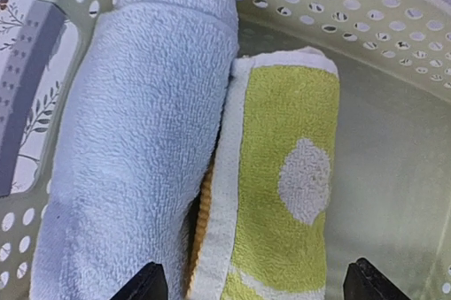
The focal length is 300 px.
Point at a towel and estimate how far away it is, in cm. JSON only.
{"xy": [257, 262], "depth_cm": 12.1}
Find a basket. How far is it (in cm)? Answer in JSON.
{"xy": [437, 96], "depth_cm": 20.9}
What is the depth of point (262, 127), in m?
0.129
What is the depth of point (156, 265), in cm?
9.1
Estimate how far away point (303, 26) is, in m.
0.185
